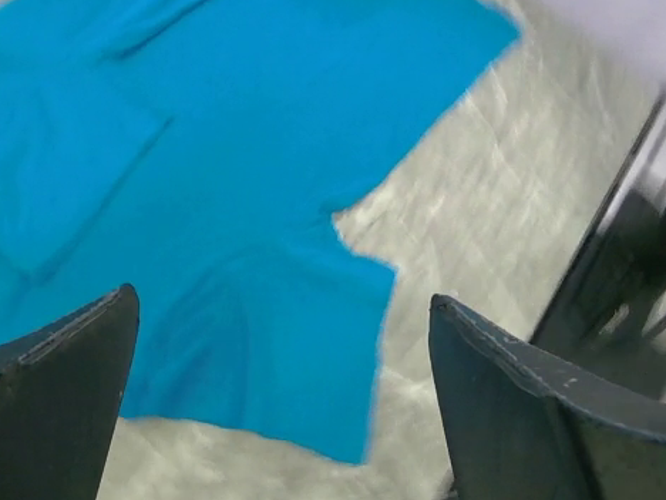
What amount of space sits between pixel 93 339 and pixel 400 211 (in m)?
0.393

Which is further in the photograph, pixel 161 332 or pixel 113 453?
pixel 161 332

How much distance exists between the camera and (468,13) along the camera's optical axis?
2.082 ft

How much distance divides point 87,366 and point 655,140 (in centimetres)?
69.9

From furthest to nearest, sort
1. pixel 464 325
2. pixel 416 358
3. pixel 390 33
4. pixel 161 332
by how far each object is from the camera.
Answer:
pixel 390 33
pixel 416 358
pixel 161 332
pixel 464 325

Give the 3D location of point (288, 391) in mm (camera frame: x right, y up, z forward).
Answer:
(-32, -99, 393)

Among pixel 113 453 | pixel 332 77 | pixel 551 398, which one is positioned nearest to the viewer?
pixel 551 398

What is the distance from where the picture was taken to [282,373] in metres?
0.396

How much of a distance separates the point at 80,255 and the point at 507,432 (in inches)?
13.94

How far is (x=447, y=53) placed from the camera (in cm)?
59.4

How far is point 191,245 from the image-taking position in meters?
0.411

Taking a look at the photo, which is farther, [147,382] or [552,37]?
[552,37]

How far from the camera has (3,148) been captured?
38.9 centimetres

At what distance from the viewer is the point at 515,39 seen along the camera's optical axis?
645 mm

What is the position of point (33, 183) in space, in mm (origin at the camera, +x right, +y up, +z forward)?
(-216, 48, 387)

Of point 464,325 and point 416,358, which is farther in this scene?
point 416,358

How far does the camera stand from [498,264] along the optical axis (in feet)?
1.650

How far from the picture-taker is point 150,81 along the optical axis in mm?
457

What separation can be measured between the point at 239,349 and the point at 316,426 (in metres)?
0.076

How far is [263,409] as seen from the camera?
38.2 centimetres

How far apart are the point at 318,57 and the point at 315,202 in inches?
6.31

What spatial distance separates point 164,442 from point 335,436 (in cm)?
11.6

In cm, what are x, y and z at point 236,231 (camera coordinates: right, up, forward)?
(-7.5, 1.4, 42.9)
